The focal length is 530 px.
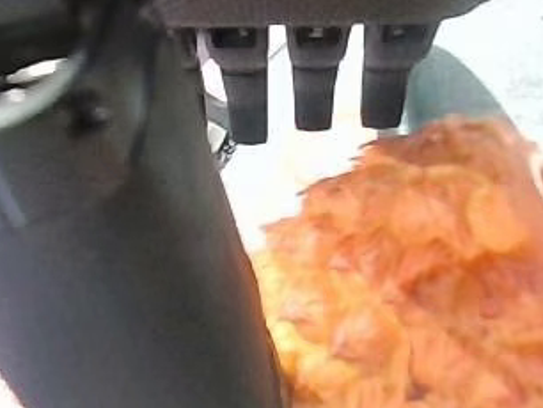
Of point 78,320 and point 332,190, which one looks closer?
point 78,320

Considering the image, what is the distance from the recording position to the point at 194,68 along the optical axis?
0.119m

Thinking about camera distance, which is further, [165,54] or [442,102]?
[442,102]

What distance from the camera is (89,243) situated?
0.178 feet

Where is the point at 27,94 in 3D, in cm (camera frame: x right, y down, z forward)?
(-2.2, -1.0, 4.7)

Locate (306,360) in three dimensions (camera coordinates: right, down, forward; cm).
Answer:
(0.7, 3.0, 10.2)

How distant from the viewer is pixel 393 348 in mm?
101

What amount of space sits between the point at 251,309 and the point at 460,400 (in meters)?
0.050

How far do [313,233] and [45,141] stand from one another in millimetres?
70

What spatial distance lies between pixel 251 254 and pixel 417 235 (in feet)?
0.114

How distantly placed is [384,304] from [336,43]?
0.185 feet

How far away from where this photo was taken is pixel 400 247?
10.4 cm

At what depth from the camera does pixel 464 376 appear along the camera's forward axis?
102 millimetres

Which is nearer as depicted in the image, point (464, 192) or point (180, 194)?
point (180, 194)

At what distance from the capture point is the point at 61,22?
0.167 ft

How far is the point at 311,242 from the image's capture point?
0.359 ft

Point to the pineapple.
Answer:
(462, 334)

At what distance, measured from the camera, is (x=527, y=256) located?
105mm
